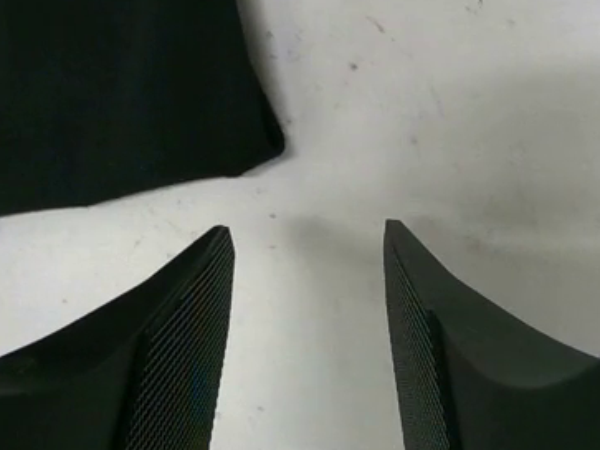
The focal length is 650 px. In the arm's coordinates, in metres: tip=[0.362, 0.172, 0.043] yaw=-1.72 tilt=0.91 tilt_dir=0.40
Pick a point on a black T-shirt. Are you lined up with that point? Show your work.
Black T-shirt: pixel (22, 43)
Where the gripper would land if it went straight down: (359, 217)
Error right in the picture ≈ -0.127 m
Error up in the picture ≈ 0.048 m
Picture right, in the arm's axes = (cos(yaw), sin(yaw)) = (cos(-1.72), sin(-1.72)) = (-0.149, -0.989)
Picture up, in the arm's axes = (-sin(yaw), cos(yaw)) = (0.989, -0.149)
Move = error right × picture right + error up × picture up = -0.127 × (-0.149, -0.989) + 0.048 × (0.989, -0.149) = (0.066, 0.118) m
Target = tip + move = (0.362, 0.172) + (0.066, 0.118) = (0.428, 0.290) m
Length of the move = √(0.066² + 0.118²) = 0.135 m
Lined up (within 0.02 m)? 0.135 ≥ 0.02, so no
